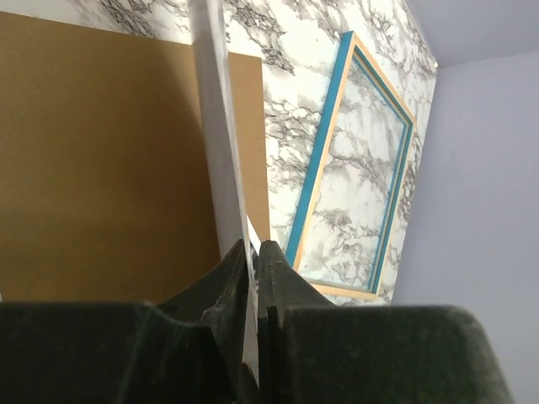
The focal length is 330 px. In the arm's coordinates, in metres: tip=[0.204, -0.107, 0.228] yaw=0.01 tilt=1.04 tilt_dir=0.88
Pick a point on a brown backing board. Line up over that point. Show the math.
Brown backing board: at (107, 210)
Going straight down, the gripper lands at: (87, 204)
Offset right in the image ≈ 0.017 m
Offset up in the image ≈ -0.008 m
Image right, in the arm's axes = (cos(yaw), sin(yaw)) = (cos(0.01), sin(0.01)) = (1.000, 0.010)
Image up, in the arm's axes = (-sin(yaw), cos(yaw)) = (-0.010, 1.000)
Move = offset right * image right + offset up * image up = 0.017 * (1.000, 0.010) + (-0.008) * (-0.010, 1.000) = (0.017, -0.008) m
Goal = tip + move = (0.204, -0.107) + (0.017, -0.008) = (0.221, -0.115) m
Distance to move = sqrt(0.017^2 + (-0.008)^2) = 0.019 m
Lined up before the move (within 0.02 m)? 0.019 < 0.02, so yes
